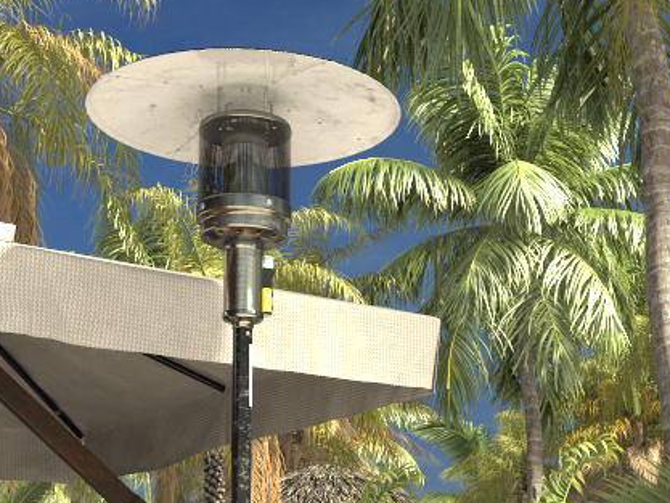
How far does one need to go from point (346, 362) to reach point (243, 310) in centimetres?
77

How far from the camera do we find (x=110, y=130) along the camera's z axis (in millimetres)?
3377

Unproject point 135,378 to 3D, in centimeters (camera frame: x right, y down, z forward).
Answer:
(-71, 45, 513)

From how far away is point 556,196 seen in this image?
26.4 meters

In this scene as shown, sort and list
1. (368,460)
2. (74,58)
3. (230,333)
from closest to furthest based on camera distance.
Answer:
1. (230,333)
2. (74,58)
3. (368,460)

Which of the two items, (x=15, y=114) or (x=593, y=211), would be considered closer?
(x=15, y=114)

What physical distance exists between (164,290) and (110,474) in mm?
1287

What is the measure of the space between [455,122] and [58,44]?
13.4 m

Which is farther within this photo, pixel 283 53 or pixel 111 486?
pixel 111 486

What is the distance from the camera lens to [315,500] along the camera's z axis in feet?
74.9

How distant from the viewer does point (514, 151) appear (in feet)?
99.3

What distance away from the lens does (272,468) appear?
20.5 m

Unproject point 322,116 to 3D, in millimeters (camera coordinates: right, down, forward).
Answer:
(-28, -312, 3342)

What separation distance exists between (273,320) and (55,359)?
169cm

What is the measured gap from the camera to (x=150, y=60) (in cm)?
301

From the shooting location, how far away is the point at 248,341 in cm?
309

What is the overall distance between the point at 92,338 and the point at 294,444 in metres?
25.9

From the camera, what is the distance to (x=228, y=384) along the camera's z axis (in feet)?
16.3

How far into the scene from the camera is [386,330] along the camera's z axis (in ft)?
12.8

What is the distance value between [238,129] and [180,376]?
203cm

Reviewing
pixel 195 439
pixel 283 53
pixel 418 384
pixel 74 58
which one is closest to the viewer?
pixel 283 53

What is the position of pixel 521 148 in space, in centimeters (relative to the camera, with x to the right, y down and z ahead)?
(393, -216, 2993)
